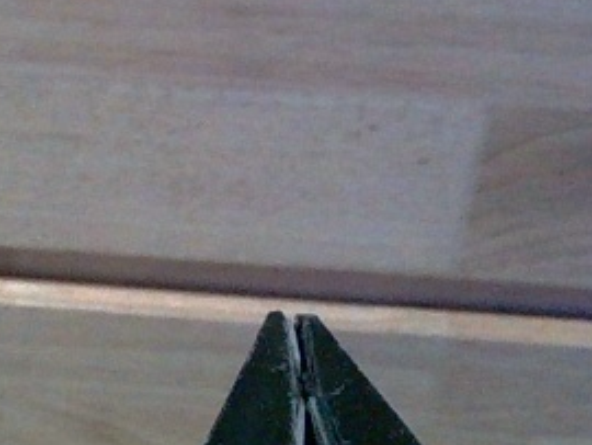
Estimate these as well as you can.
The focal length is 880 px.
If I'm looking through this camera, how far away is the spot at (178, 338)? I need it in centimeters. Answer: It's 37.6 centimeters away.
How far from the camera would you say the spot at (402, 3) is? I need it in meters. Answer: About 0.284 meters from the camera.
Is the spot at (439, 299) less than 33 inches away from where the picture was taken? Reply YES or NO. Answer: YES
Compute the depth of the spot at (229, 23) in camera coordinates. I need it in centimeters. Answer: I'd say 28.8 centimeters.
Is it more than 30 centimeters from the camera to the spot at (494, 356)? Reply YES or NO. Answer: YES
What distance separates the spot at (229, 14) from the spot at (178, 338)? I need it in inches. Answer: Just about 6.0 inches.
